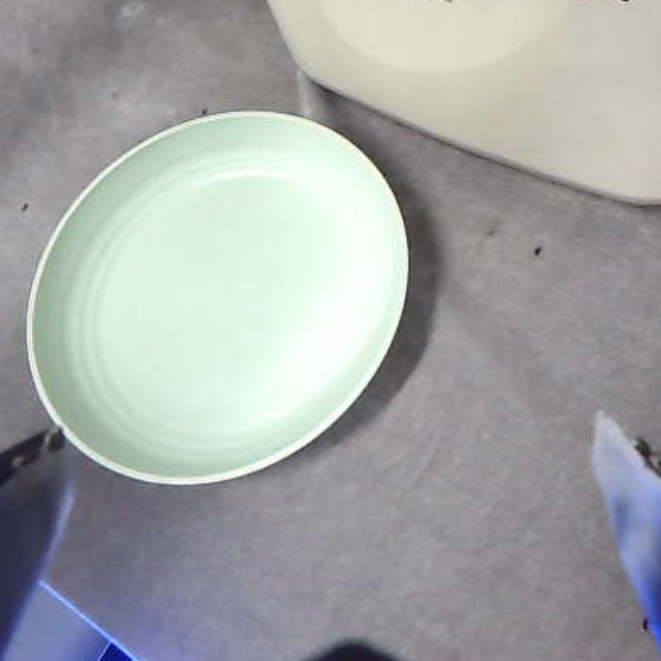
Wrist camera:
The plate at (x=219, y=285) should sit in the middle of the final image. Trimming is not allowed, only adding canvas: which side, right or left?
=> left
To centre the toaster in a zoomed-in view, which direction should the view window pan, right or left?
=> right
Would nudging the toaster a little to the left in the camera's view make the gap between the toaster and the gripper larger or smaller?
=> smaller
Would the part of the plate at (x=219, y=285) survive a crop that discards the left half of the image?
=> no
